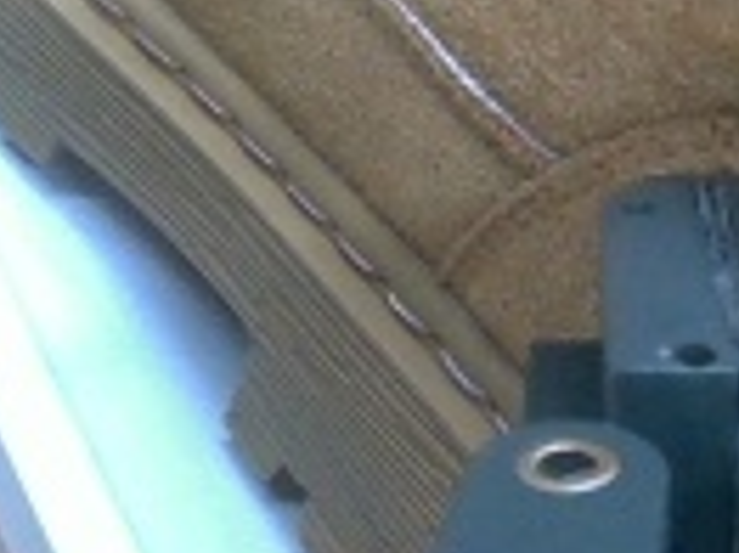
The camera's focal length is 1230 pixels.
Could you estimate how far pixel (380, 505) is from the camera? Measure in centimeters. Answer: 14 centimeters
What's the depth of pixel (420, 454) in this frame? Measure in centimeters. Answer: 13 centimeters
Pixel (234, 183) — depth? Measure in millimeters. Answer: 152 millimeters
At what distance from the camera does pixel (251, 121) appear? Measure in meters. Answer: 0.15 meters
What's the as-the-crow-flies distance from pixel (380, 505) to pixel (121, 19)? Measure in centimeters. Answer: 7 centimeters
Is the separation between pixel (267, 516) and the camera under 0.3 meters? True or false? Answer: true
